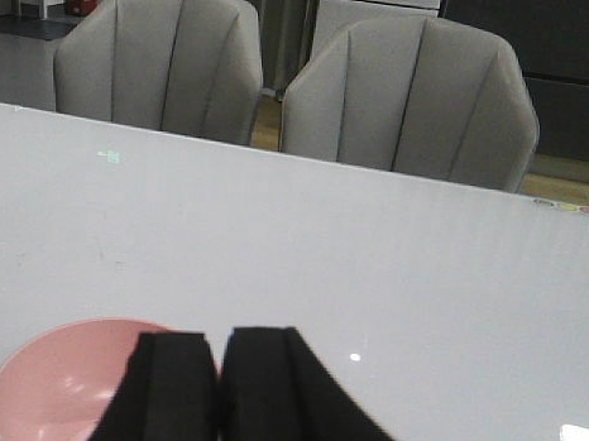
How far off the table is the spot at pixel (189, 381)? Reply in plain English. Its height is 24.9 cm.
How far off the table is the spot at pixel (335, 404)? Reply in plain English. Its height is 25.2 cm.
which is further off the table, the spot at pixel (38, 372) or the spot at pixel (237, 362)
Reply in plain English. The spot at pixel (237, 362) is higher.
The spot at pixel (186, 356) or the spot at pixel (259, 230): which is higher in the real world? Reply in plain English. The spot at pixel (186, 356) is higher.
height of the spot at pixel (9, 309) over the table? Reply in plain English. Its height is 0.0 cm.
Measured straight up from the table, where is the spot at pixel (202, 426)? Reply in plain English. It's 25.0 cm up.
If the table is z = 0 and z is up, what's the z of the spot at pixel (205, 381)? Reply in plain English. Its height is 24.9 cm.
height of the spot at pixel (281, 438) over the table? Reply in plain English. It's 24.8 cm up.
